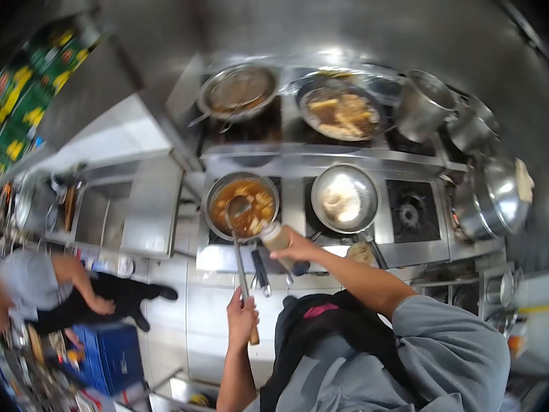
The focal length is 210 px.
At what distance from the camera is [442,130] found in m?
0.84

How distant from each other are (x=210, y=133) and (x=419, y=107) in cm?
93.6

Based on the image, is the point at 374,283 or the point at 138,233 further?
the point at 138,233

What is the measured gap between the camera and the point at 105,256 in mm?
1411

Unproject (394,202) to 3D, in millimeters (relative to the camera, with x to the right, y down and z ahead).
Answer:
(543, -21, 848)

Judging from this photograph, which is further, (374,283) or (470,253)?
(470,253)

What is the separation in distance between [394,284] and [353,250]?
0.40 meters

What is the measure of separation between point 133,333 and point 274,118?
1.80 meters

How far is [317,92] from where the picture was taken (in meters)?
0.84

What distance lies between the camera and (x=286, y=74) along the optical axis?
2.767ft

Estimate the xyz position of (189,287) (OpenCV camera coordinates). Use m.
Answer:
(-0.639, 0.612, 1.414)

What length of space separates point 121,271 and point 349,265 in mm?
1668

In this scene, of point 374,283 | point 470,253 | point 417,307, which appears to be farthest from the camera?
point 470,253

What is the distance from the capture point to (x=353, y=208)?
0.85m

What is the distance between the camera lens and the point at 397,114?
801 millimetres

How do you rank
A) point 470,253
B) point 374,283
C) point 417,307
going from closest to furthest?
point 417,307, point 374,283, point 470,253

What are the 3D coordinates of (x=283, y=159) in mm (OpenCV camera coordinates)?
(43, -222, 989)

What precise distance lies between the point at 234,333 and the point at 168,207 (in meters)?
0.57

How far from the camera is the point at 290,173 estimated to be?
1.01m

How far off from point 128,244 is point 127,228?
75mm

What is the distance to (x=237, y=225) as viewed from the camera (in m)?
0.80

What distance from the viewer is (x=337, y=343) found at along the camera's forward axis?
299 millimetres
